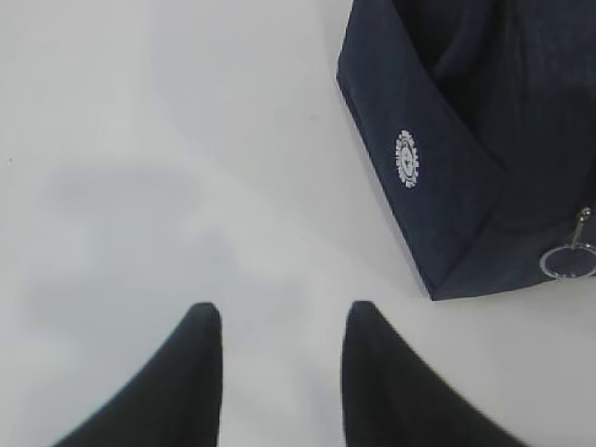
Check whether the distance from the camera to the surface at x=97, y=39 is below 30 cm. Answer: nope
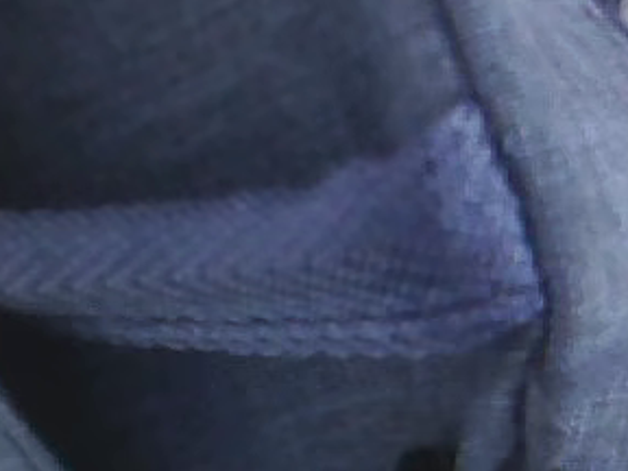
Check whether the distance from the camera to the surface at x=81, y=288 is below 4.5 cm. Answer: nope
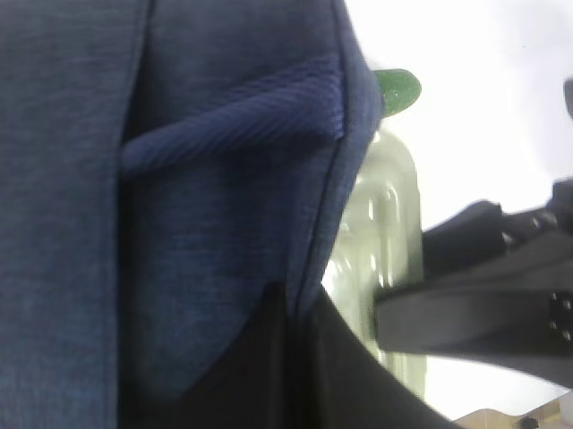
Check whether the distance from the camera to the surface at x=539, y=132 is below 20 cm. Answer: nope
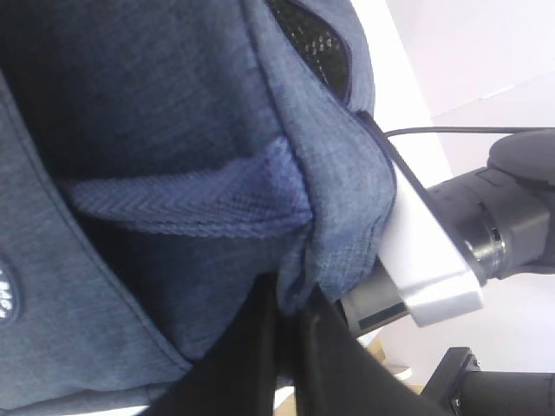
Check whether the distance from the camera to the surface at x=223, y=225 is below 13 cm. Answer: yep
